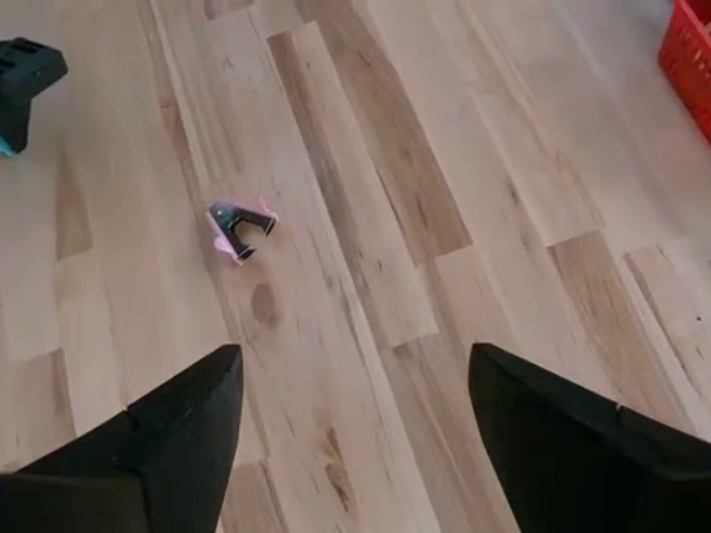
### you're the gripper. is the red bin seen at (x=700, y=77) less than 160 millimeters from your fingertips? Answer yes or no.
No.

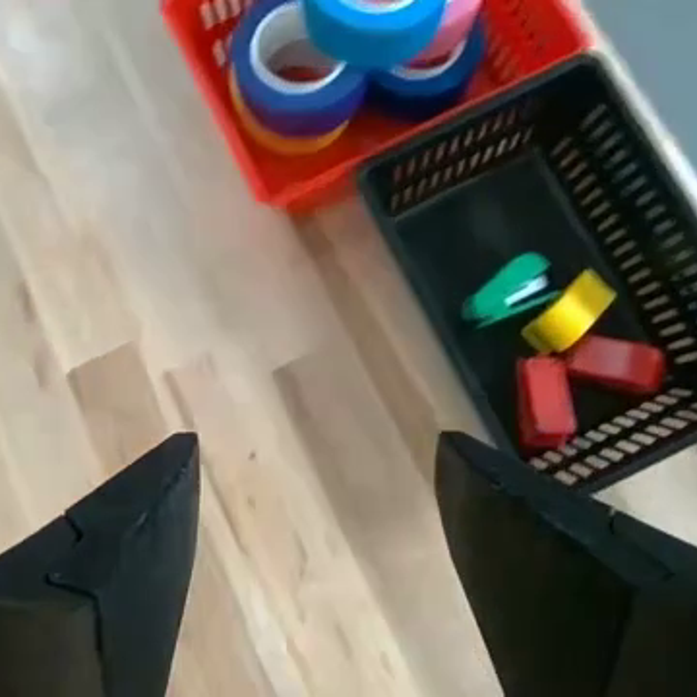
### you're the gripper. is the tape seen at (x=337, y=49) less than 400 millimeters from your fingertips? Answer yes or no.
Yes.

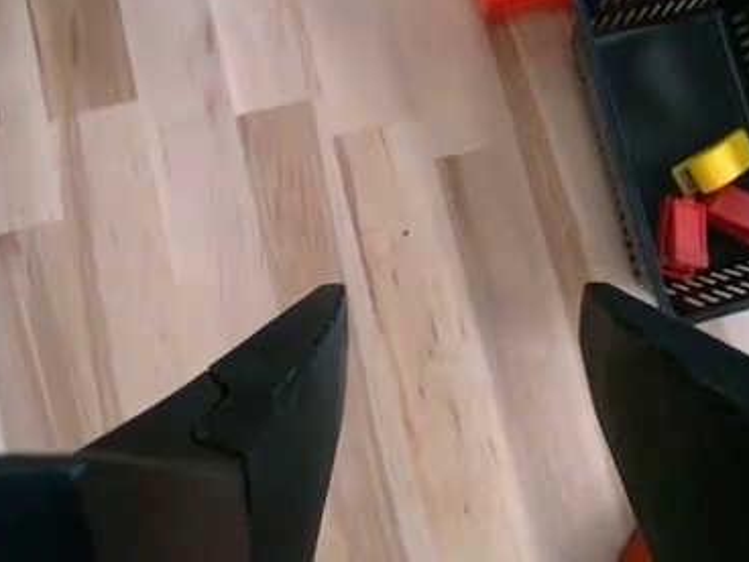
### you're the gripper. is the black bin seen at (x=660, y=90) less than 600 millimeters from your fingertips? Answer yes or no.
Yes.

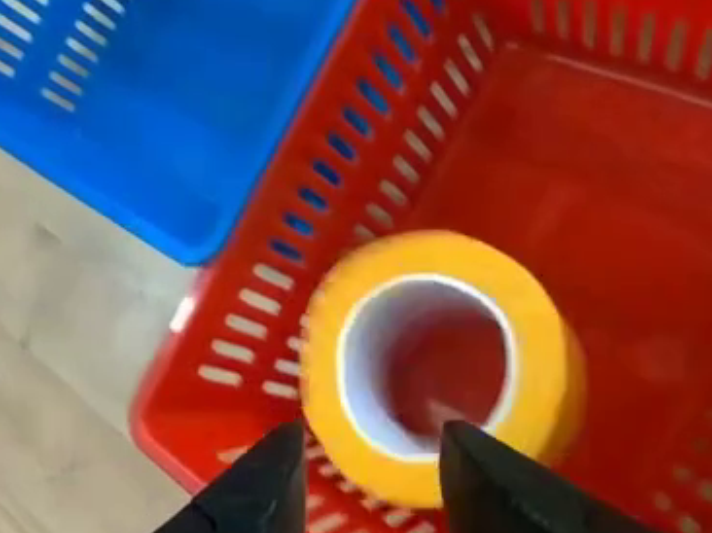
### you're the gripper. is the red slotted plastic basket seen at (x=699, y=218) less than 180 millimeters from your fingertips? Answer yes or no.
Yes.

